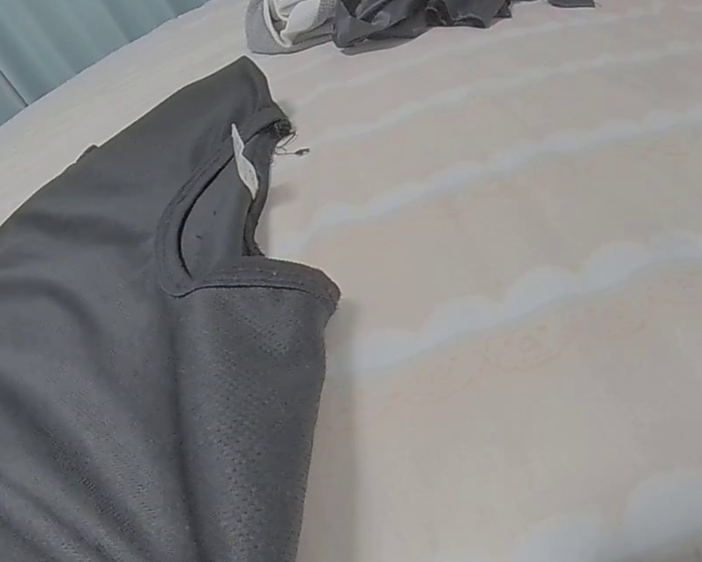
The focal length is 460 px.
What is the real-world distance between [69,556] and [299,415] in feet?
0.275

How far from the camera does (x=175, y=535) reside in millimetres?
101

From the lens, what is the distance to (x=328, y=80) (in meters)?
0.345

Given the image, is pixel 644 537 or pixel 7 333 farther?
pixel 7 333

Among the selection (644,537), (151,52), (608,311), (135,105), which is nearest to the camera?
(644,537)

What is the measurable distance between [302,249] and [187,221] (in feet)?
0.198

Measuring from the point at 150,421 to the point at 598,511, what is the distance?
0.130 m

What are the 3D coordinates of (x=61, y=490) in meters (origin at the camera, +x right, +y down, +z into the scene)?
(-0.093, 0.064, 0.117)

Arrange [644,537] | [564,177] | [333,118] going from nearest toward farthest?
[644,537] < [564,177] < [333,118]

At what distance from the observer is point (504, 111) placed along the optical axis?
24.7cm

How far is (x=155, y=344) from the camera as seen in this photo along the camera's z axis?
15.8 cm

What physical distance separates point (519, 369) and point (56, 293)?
207 mm

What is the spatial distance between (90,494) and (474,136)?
0.228m

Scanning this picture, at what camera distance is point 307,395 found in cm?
12.4

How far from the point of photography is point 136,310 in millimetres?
176

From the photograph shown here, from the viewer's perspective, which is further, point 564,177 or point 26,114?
point 26,114

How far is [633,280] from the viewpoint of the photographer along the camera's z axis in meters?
0.148

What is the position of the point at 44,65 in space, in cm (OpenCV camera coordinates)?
(-95.8, -80.5, 133.9)

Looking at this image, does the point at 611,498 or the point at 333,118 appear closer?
the point at 611,498

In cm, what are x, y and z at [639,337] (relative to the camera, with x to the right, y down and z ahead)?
(8.7, 1.1, 13.2)

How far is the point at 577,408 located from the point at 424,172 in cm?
13.2

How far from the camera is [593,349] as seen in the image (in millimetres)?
132

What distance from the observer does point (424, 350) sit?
145 mm
